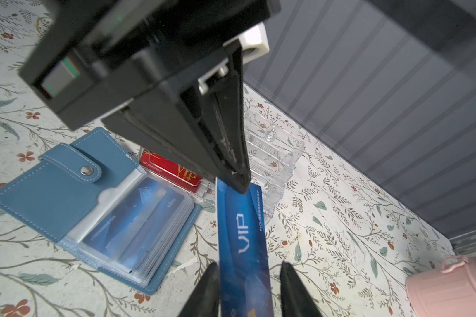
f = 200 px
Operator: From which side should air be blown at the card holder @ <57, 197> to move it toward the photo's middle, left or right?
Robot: left
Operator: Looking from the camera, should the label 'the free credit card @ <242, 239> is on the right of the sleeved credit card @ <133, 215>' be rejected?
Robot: no
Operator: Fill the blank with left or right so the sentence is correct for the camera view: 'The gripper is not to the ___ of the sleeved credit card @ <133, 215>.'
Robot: left
